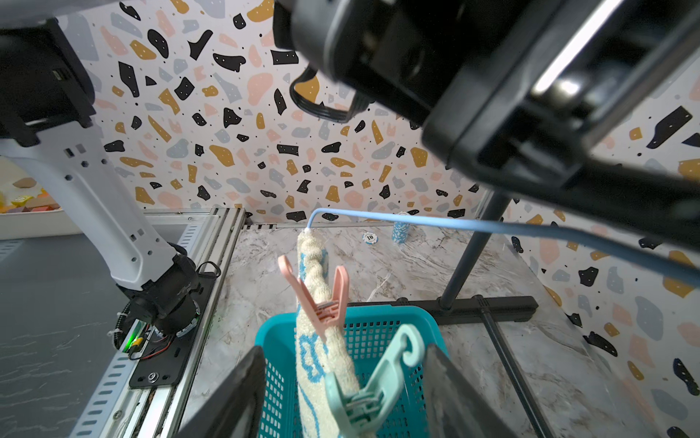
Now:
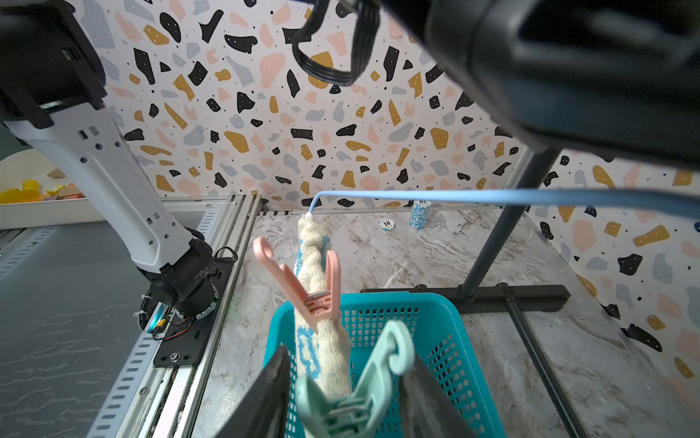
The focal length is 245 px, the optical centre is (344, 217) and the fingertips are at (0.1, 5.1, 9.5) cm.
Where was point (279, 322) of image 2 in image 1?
[264, 337]
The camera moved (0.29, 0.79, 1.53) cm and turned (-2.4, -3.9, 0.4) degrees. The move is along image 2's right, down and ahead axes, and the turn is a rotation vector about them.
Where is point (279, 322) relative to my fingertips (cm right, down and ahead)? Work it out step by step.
Same point in image 1: (264, 337)
Lens distortion: small
Without the rotation = (264, 337) rotated by (2.4, 3.9, -0.4) degrees = (284, 323)
Parallax in x = 284 - 279 = 5 px, too small to triangulate
Estimated depth ~ 33.5 cm
Right of the camera ~ -8.9 cm
Down from the camera ~ 13.4 cm
From the fingertips = (right, down, depth) - fingertips = (-8.9, 13.4, 33.5) - (0.1, 5.1, 9.5) = (-9.0, 8.3, 24.0) cm
If I closed now, would that point be between the fingertips? no
